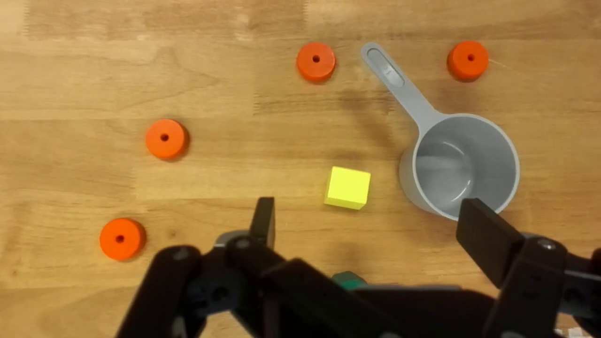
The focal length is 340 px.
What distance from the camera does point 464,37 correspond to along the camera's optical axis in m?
0.344

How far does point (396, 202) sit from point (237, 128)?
16.5 cm

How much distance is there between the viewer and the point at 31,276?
1.003 feet

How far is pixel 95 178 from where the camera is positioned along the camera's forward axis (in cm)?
31.7

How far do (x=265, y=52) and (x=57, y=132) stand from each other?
20.9 centimetres

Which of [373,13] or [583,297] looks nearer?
[583,297]

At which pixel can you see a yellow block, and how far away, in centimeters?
(347,188), 29.5 centimeters

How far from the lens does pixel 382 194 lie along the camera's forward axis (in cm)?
32.5

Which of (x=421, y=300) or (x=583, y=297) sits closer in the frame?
(x=421, y=300)

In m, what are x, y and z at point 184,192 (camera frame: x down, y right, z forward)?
(0.020, -0.109, 0.318)

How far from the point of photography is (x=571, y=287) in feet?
0.366

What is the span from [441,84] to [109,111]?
31.9 cm

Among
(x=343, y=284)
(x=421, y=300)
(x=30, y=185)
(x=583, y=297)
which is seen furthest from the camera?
(x=30, y=185)

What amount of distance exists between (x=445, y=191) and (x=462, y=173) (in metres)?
0.024

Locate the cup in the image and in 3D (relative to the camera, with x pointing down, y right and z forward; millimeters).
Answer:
[411,188], at (14, 91, 286)

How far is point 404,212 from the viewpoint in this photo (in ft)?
1.062

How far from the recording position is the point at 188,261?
104 millimetres

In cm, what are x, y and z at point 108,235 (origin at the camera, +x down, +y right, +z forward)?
(5.6, -17.0, 30.2)

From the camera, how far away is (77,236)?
0.311 meters
